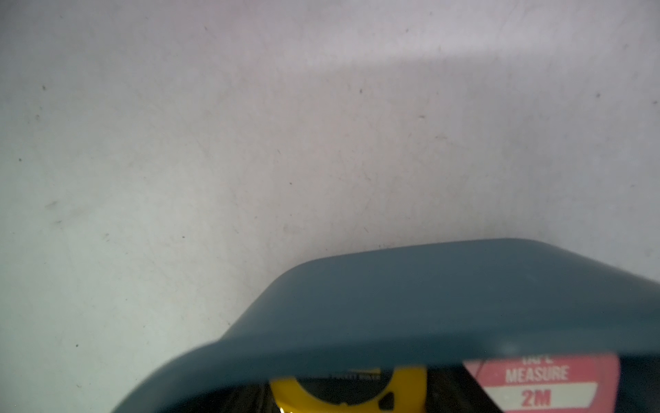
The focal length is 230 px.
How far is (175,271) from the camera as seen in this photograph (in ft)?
0.336

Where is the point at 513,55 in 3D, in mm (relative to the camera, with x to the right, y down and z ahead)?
(59, -47, 77)

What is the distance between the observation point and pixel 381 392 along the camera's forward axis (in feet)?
0.245

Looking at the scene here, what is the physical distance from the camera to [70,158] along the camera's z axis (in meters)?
0.094

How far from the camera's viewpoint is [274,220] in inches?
3.76

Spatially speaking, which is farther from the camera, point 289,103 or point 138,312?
point 138,312

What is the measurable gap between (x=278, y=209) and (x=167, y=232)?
1.96 inches

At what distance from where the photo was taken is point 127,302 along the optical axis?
107mm

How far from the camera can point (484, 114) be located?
82 mm

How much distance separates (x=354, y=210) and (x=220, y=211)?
5.5cm

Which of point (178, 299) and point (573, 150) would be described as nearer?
point (573, 150)

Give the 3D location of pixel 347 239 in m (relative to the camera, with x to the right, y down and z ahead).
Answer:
(0.004, 0.013, 0.096)

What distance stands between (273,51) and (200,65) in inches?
1.05

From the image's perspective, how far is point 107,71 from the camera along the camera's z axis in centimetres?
8.5

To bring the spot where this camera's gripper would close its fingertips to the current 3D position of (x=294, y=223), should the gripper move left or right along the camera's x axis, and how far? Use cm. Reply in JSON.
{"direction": "left", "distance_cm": 1.8}

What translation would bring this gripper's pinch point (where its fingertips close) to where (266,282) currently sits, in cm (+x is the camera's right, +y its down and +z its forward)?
(-3.1, -1.9, 0.7)

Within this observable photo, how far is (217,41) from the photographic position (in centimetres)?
8.1

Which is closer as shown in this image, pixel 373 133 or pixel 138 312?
pixel 373 133

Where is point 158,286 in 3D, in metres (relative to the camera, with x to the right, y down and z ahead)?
(-0.081, 0.034, 0.105)

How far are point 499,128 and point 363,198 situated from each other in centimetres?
5.3

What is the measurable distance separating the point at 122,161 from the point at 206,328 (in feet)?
0.251

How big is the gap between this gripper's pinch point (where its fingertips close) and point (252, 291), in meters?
0.042

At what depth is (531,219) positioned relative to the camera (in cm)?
8.9
